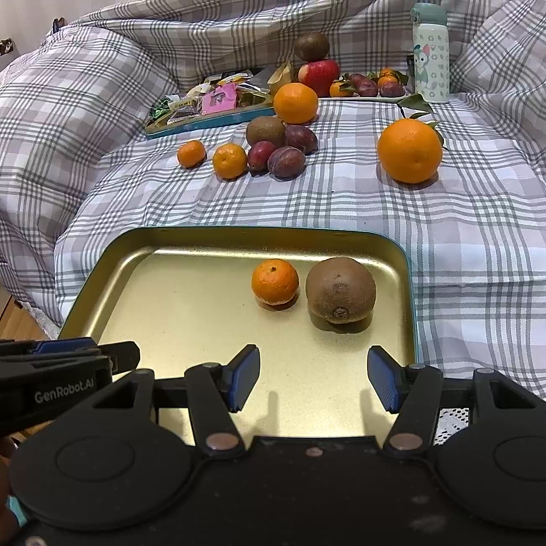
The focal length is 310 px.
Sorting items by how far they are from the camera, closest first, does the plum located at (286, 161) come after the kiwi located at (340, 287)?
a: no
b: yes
b
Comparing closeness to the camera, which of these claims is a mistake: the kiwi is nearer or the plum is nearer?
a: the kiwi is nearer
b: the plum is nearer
b
